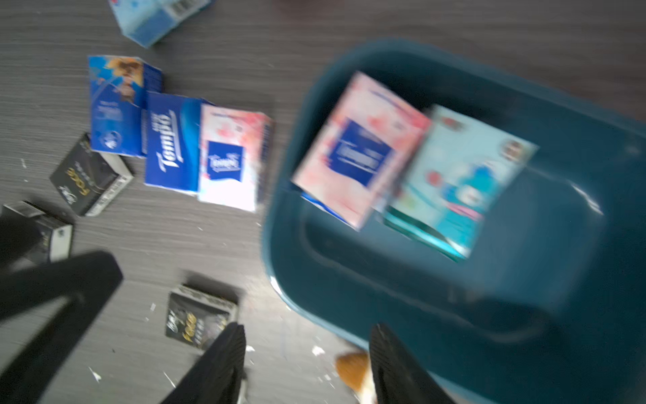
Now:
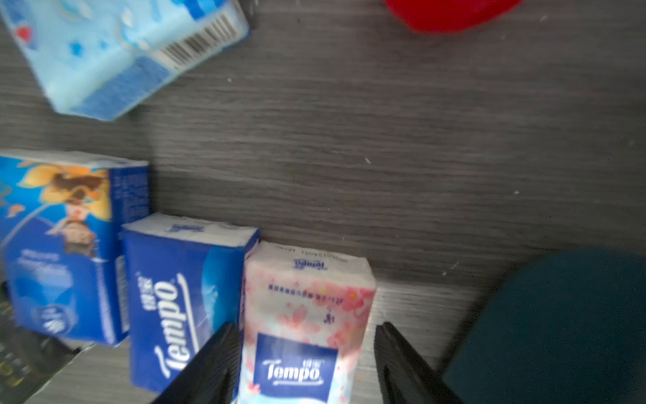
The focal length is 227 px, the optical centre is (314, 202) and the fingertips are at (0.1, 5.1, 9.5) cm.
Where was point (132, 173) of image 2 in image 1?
[154, 70]
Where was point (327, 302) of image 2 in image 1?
[239, 120]
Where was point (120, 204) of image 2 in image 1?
[147, 82]
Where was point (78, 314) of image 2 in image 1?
[123, 136]
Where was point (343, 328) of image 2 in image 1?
[247, 134]
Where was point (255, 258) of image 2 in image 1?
[207, 105]
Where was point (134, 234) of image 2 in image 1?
[152, 93]
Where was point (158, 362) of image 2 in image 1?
[158, 161]
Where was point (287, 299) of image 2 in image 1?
[221, 120]
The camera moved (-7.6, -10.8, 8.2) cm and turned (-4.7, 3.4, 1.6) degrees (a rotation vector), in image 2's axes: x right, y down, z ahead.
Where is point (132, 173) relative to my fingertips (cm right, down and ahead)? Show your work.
Match in image 1: (154, 70)
Lens distortion: small, but non-square pixels can throw off triangulation
Depth by eye ~ 9.7 cm
Right of the camera = (x - centre x) * depth / focal length = (132 - 314) * 9.7 / 227 = -7.8 cm
Down from the camera = (y - centre y) * depth / focal length = (173 - 202) * 9.7 / 227 = -1.2 cm
From the fingertips = (right, down, depth) - fingertips = (-7.8, -1.2, 9.7) - (0.1, 5.1, 9.5) = (-7.9, -6.3, 0.2) cm
Is that point where the fingertips would close? no
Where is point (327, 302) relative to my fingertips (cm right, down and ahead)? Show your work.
Match in image 1: (239, 120)
Lens distortion: small, but non-square pixels can throw off triangulation
Depth by eye ~ 9.1 cm
Right of the camera ~ 0.5 cm
Down from the camera ~ 3.7 cm
From the fingertips = (right, down, depth) - fingertips = (0.5, 3.7, 9.1) - (0.1, 5.1, 9.5) = (0.4, -1.4, -0.4) cm
Is that point where the fingertips would close? maybe
